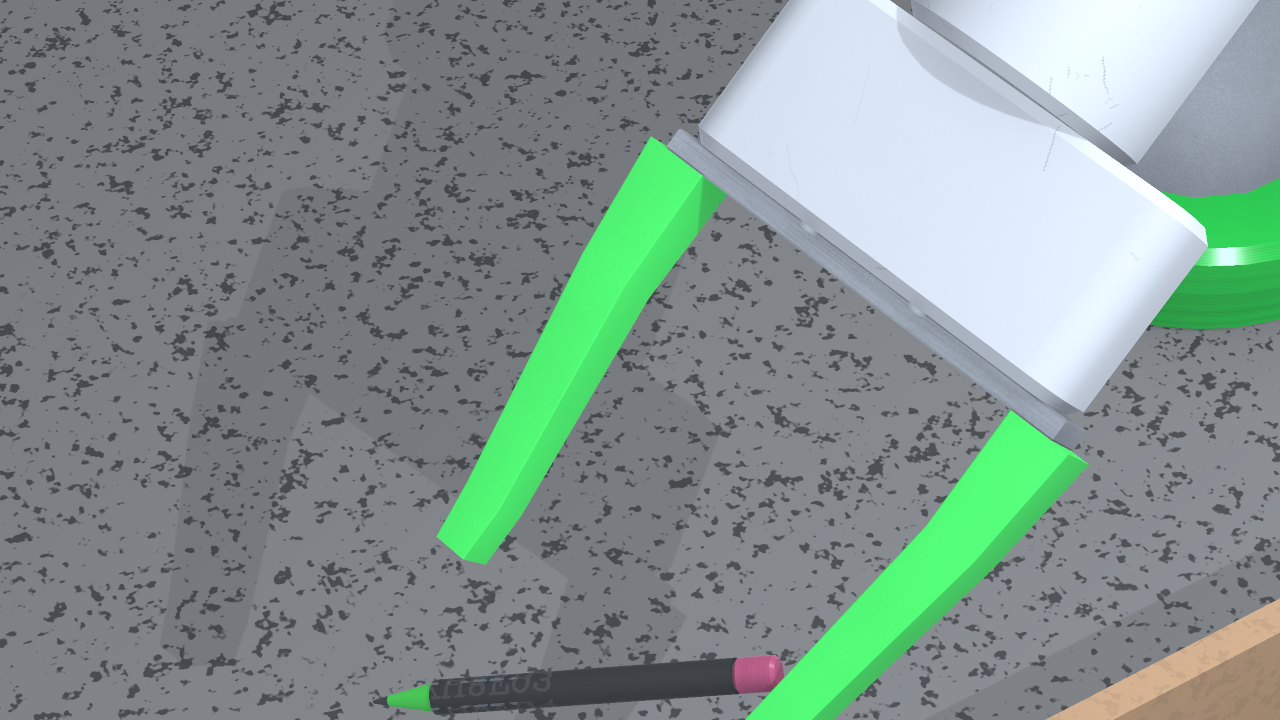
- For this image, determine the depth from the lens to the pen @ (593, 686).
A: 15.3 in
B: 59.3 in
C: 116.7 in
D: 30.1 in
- D
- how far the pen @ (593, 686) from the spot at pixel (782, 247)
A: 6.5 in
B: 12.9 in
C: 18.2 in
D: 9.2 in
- B
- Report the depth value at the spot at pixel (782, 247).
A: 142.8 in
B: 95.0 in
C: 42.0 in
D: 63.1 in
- C
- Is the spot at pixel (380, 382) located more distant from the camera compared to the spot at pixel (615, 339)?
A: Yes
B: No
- A
